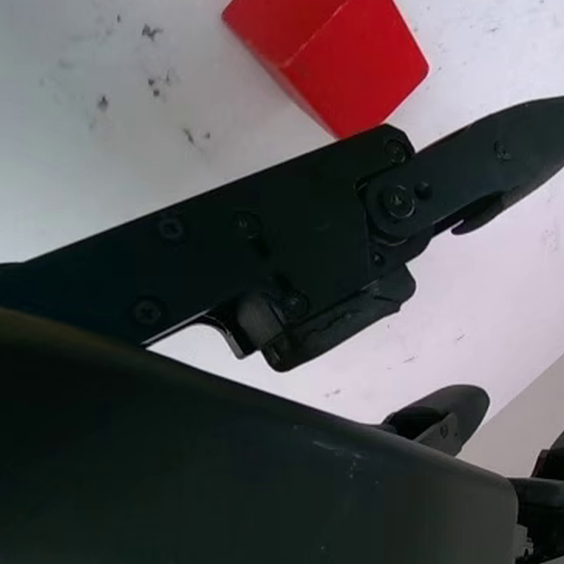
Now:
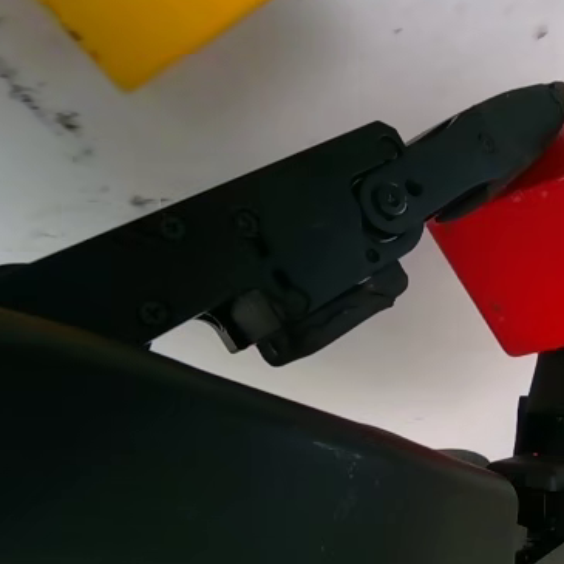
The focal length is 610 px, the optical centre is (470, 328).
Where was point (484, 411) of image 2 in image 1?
[450, 243]
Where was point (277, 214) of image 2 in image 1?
on the gripper
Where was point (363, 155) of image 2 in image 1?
on the gripper
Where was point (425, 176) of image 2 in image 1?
on the gripper
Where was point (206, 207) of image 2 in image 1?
on the gripper
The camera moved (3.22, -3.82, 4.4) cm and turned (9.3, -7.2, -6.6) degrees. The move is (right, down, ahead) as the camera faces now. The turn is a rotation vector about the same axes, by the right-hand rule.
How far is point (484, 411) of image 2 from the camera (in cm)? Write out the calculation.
Same point in image 1: (450, 243)
Lens distortion: small
Corrected for the turn = (450, 243) rotated by (-9.3, 7.2, 6.6) degrees = (531, 345)
Shift in y = 345 - 411 = -66 px
Pixels from centre = 345 - 328 = 17 px
Depth = (focal length · move down - pixels from centre · move ahead) / shift = (610 · (-3.82) - 17 · 4.4) / (-66) = (-2330.2 - 74.8) / (-66) = -2405 / (-66) = 36.4 cm
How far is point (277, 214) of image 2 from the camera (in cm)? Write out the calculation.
Same point in image 1: it moves with the camera, so can't triangulate
Depth ≈ 8.2 cm
